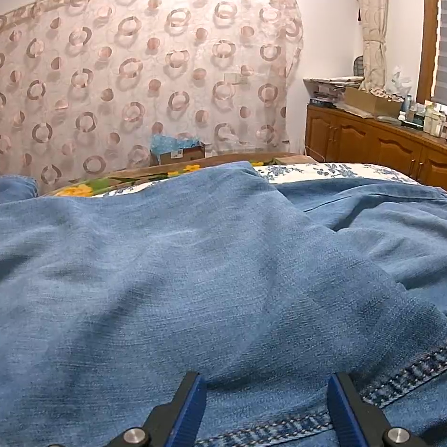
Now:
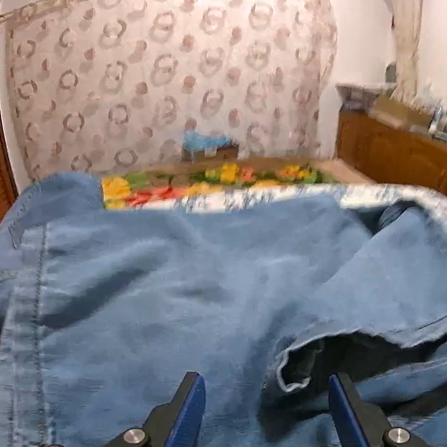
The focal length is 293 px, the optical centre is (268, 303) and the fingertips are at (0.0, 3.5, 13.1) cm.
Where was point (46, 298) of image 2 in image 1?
out of view
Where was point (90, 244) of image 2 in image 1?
out of view
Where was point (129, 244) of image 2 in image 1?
[18, 233]
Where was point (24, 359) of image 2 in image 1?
out of view
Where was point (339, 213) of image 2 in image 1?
[247, 179]
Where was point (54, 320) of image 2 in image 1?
out of view
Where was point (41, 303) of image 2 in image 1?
out of view
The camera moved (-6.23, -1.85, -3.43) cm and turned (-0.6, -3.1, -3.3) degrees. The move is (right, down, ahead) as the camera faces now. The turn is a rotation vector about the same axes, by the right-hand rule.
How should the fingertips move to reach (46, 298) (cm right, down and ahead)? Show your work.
In image 1: out of view, so can't triangulate
Estimated depth: about 13.2 cm
Right of the camera: about -12.8 cm
Down from the camera: about -0.3 cm
Offset = (right, down, depth) - fingertips = (-12.8, -0.3, 13.2) - (0.0, 3.5, 13.1) = (-12.8, -3.8, 0.1) cm
Is that point where the fingertips would close? no
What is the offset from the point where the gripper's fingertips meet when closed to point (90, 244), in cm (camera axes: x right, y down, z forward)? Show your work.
In image 1: out of view, so can't triangulate
Estimated depth: about 16.5 cm
Right of the camera: about -11.9 cm
Down from the camera: about -3.9 cm
Offset = (right, down, depth) - fingertips = (-11.9, -3.9, 16.5) - (0.0, 3.5, 13.1) = (-11.9, -7.4, 3.4) cm
Is that point where the fingertips would close? no
